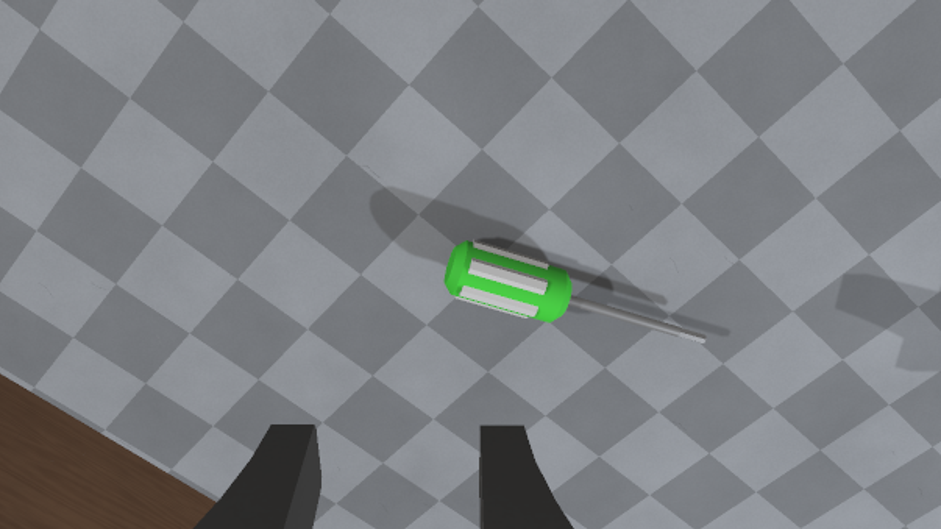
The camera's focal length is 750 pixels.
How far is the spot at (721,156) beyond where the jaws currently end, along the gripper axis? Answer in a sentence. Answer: Along where the gripper points, the separation between its tips and the spot at (721,156) is 144 millimeters.
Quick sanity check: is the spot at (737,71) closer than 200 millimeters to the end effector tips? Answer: yes
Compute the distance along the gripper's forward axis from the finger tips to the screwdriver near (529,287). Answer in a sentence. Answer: Only counting the approach direction, the screwdriver near (529,287) is forward of the fingertip plane by 125 millimeters.
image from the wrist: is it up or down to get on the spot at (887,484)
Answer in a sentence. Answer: Aiming the end effector at the spot at (887,484) requires, in the camera image, a move down.
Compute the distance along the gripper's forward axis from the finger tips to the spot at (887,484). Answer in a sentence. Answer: The approach depth from the fingertips to the spot at (887,484) is about 147 millimeters.
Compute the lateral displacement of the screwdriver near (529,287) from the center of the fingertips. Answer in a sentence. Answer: To be in line with the screwdriver near (529,287), the fingertips should slide 32 millimeters right.
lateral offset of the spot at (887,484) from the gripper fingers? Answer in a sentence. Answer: Relative to the jaws, the side-to-side position of the spot at (887,484) is 186 millimeters right.
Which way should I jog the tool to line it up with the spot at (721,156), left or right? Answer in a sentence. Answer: To center on the spot at (721,156), the arm must translate right.
